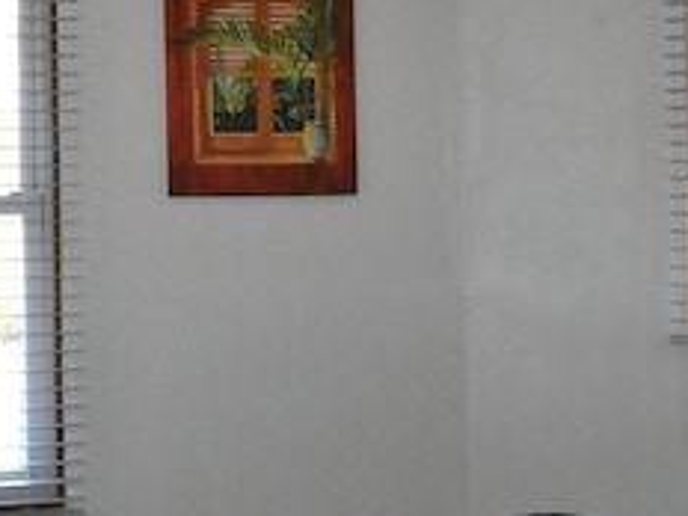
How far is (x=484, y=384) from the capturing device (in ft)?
13.5

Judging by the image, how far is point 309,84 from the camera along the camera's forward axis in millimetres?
3986

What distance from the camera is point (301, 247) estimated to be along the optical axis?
157 inches

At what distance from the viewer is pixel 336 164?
4.00 meters

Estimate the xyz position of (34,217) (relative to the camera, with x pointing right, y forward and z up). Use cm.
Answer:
(-70, 379, 9)

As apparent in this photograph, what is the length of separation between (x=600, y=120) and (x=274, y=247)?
0.83 meters

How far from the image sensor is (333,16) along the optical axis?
3992 millimetres

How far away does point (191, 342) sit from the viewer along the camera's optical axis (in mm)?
3898

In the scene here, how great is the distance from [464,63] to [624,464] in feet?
3.34

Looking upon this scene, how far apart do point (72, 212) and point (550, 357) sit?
1.19 meters

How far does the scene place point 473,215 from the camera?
413cm

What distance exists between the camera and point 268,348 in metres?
3.96

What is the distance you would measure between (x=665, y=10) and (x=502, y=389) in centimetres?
97

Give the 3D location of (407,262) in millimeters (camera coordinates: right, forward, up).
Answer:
(150, 4075, -10)

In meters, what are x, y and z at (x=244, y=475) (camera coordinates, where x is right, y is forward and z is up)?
(-0.23, 3.94, -0.50)

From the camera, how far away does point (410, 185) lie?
408cm

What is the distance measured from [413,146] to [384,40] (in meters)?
0.26

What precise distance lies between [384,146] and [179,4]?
0.60m
